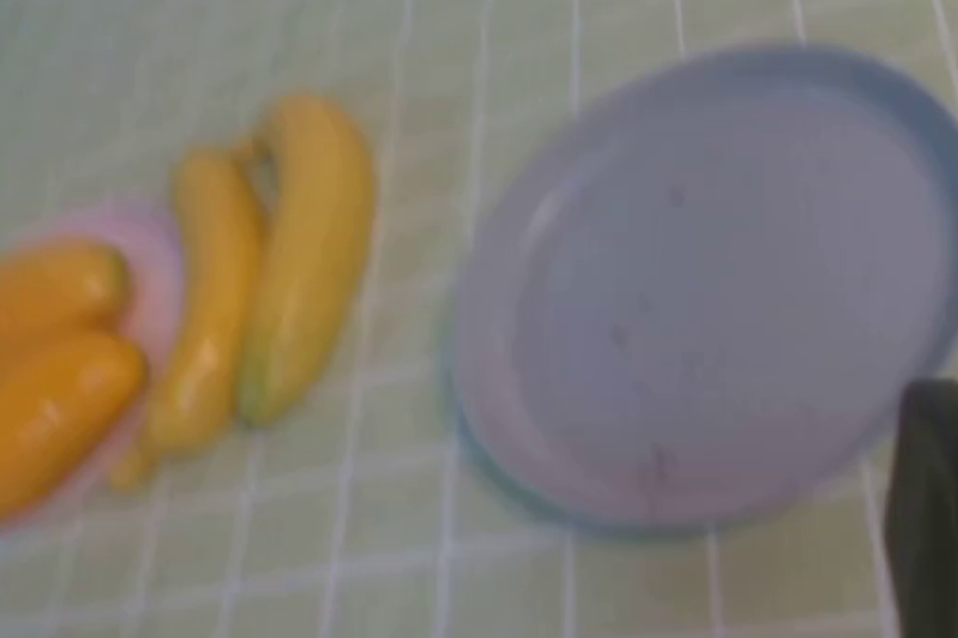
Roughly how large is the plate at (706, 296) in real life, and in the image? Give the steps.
True size ~ 19.1 cm
Edge pixels: (525, 496), (905, 78)
Apparent size = sqrt((905 - 525)**2 + (496 - 78)**2) = 565 px
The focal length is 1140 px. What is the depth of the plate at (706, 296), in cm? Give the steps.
Depth = focal length * true size / apparent size = 1140 * 19.1 / 565 = 38.5 cm
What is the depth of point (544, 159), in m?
0.462
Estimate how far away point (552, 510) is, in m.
0.390
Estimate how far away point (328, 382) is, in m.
0.481
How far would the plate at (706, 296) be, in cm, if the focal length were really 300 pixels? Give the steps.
Depth = focal length * true size / apparent size = 300 * 19.1 / 565 = 10.1 cm
